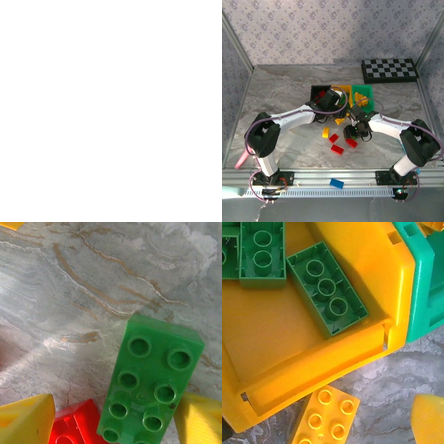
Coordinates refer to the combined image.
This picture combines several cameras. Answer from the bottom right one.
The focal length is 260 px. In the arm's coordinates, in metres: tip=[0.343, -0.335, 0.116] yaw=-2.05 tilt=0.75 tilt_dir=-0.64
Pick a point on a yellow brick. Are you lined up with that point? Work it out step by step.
Yellow brick: at (323, 430)
Spot straight below the gripper: (289, 403)
Error right in the image ~ 0.024 m
Error up in the image ~ -0.017 m
Image right, in the arm's axes = (cos(yaw), sin(yaw)) = (cos(-2.05), sin(-2.05)) = (-0.461, -0.887)
Image up, in the arm's axes = (-sin(yaw), cos(yaw)) = (0.887, -0.461)
Move = error right * image right + error up * image up = 0.024 * (-0.461, -0.887) + (-0.017) * (0.887, -0.461) = (-0.026, -0.013) m
Target = tip + move = (0.343, -0.335) + (-0.026, -0.013) = (0.317, -0.348) m
Distance to move = sqrt((-0.026)**2 + (-0.013)**2) = 0.029 m
Lined up (within 0.02 m)? 0.029 >= 0.02, so no
